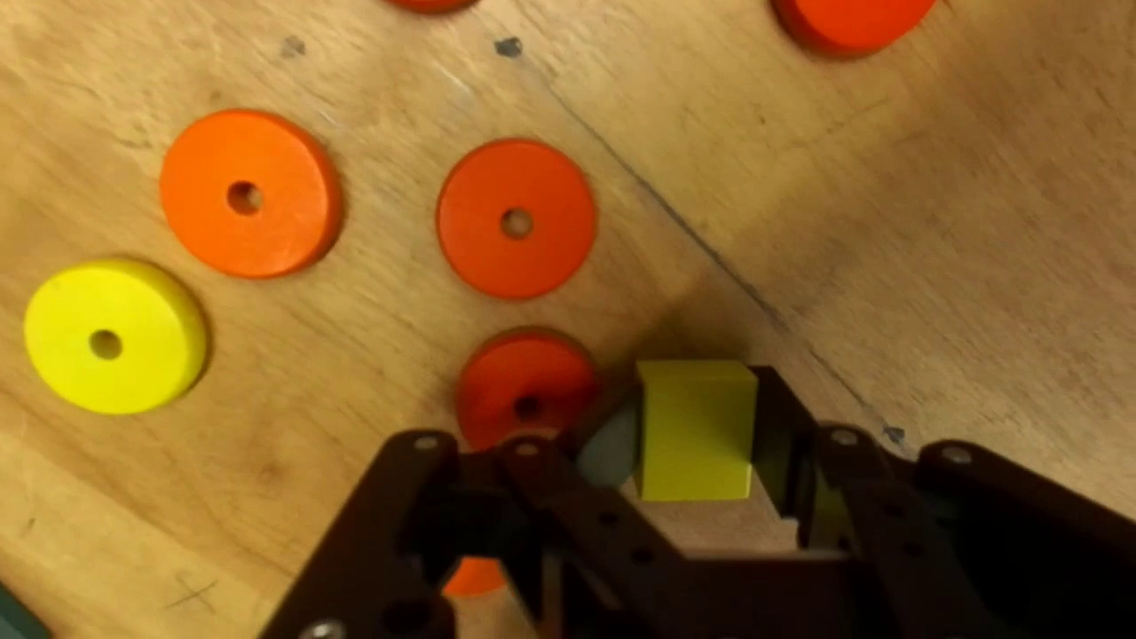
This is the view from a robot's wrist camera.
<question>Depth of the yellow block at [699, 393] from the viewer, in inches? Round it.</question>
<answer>approximately 6 inches</answer>
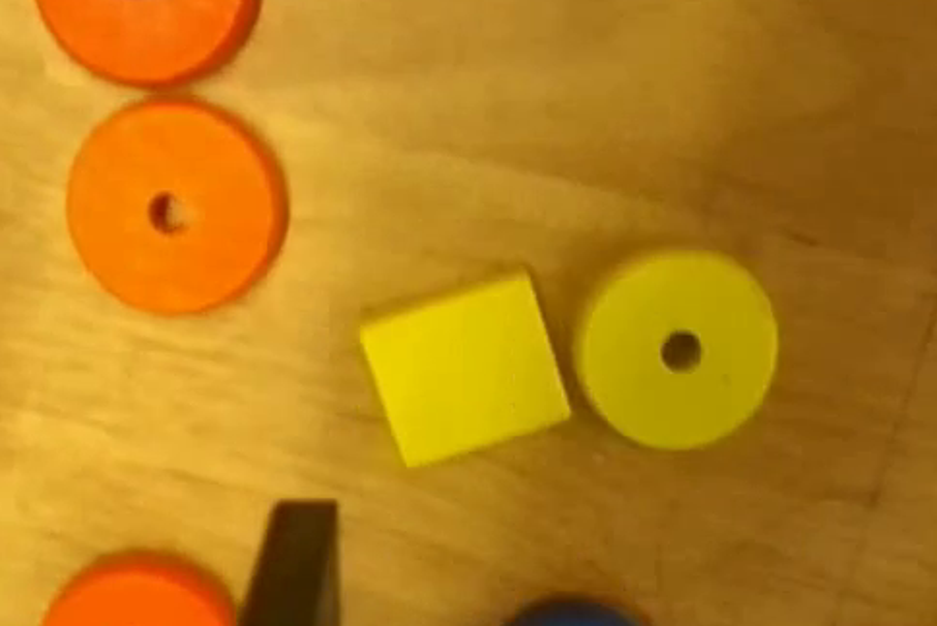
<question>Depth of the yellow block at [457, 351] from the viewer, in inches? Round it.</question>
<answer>approximately 10 inches</answer>
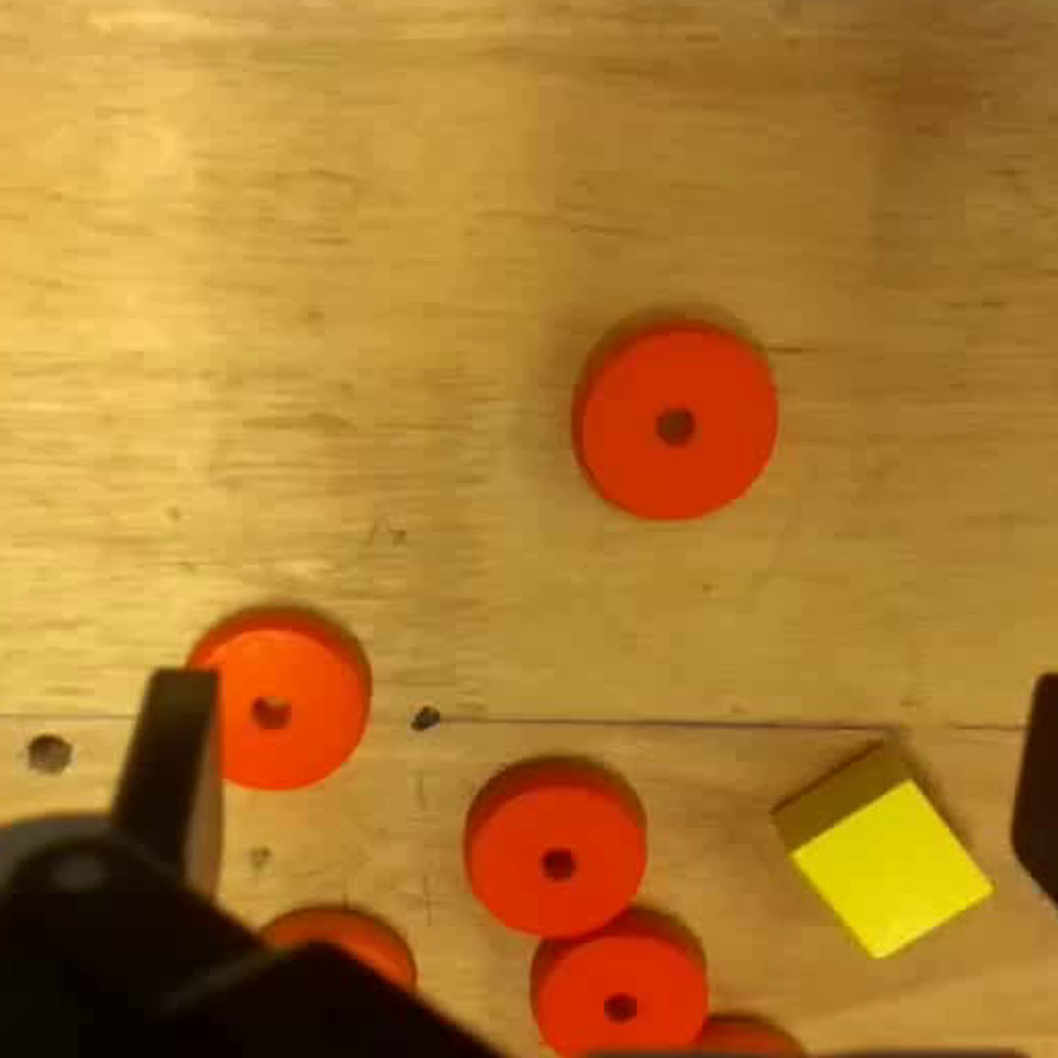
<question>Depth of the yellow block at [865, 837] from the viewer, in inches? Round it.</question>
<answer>approximately 12 inches</answer>
